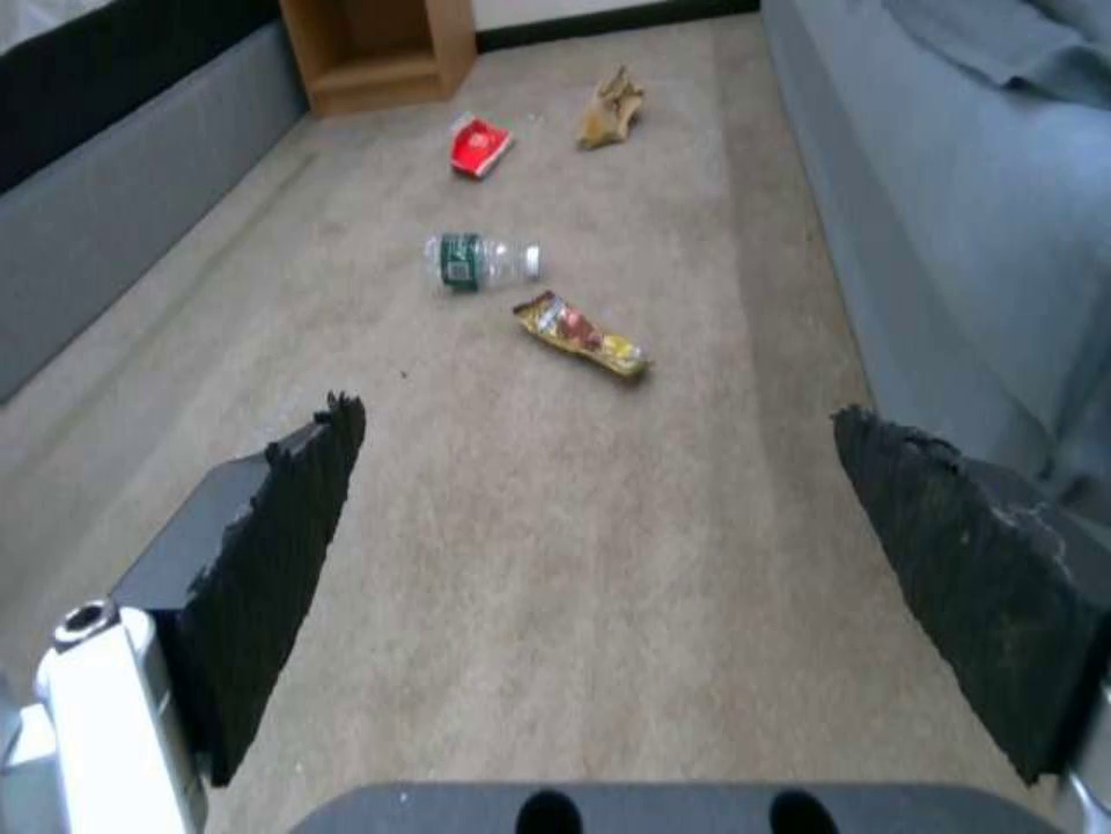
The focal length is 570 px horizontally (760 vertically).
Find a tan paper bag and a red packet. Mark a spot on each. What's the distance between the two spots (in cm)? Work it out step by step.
Tan paper bag: at (610, 107), depth ≈ 113.9 cm
Red packet: at (479, 147), depth ≈ 113.5 cm
Offset across the image ≈ 27.1 cm
Depth offset = 113.9 - 113.5 = 0.4 cm
Straight-line distance = √(offset across the image² + depth offset²) = √(27.1² + 0.4²) = 27.1 cm
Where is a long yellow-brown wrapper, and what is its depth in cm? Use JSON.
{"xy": [582, 334], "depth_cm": 72.7}
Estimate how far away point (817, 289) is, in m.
0.734
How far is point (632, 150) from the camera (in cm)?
109.1
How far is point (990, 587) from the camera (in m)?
0.083
